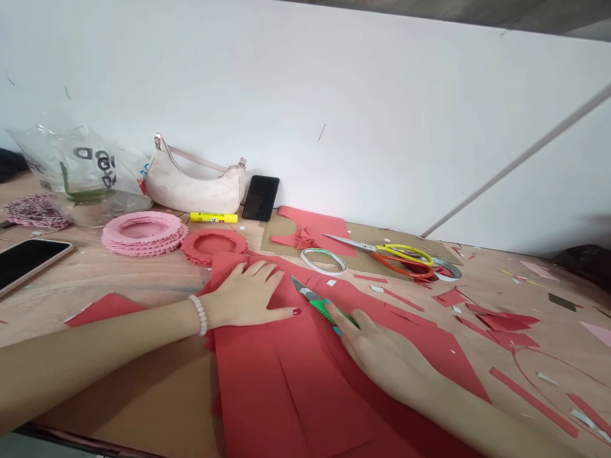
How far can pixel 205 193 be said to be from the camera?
0.437 m

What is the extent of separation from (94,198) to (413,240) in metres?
0.787

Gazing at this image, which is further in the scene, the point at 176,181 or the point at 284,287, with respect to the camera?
the point at 176,181

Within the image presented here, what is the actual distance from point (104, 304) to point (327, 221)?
1.742 feet

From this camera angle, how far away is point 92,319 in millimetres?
194

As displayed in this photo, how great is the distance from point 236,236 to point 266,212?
14.9 centimetres

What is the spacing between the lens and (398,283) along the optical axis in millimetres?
464

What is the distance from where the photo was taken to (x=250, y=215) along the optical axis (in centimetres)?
52.2

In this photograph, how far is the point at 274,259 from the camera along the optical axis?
15.73 inches

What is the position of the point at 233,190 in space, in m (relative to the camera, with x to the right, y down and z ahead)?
(-0.167, -0.122, 0.445)

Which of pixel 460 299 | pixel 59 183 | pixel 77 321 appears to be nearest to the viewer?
pixel 77 321

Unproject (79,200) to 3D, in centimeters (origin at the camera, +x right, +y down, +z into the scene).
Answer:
(-38.5, -6.6, 26.1)

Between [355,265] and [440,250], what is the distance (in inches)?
12.74

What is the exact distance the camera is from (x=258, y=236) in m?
0.461

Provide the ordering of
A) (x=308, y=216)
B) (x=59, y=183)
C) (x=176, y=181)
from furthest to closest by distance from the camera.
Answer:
1. (x=308, y=216)
2. (x=176, y=181)
3. (x=59, y=183)

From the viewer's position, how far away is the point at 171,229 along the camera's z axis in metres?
0.340

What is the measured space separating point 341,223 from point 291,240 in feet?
0.674

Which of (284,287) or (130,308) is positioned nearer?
(130,308)

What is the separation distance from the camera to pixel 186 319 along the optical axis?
195 mm

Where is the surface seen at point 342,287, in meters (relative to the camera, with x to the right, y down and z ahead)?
(0.062, 0.142, 0.392)

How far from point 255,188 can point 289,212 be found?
0.448ft

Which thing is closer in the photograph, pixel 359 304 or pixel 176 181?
pixel 359 304

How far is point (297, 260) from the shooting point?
1.379 ft
